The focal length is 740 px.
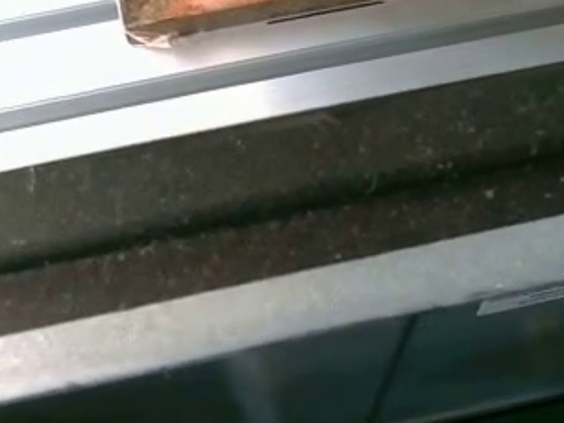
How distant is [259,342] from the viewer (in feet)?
0.179

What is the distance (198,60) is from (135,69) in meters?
0.023

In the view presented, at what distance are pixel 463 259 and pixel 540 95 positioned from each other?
0.016m

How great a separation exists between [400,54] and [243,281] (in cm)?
23.4

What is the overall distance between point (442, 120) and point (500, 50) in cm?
23.2

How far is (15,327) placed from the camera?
0.181 feet

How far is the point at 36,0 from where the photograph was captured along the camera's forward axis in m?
0.296

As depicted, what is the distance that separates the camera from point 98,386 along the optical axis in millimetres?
55

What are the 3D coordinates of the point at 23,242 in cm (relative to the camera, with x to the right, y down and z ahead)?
(-2.0, 0.2, 5.6)

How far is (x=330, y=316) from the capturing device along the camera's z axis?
0.055 metres

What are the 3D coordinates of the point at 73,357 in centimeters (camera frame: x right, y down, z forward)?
(-1.6, 1.1, 5.4)

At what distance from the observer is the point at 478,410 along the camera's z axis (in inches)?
7.22

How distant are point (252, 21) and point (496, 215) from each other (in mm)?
237

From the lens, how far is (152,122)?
0.270 meters

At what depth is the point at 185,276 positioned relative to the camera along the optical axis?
5.7 cm

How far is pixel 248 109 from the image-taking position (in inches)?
10.65

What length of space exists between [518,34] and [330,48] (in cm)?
7.0

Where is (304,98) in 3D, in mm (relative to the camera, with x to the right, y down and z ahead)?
(8, -40, 271)
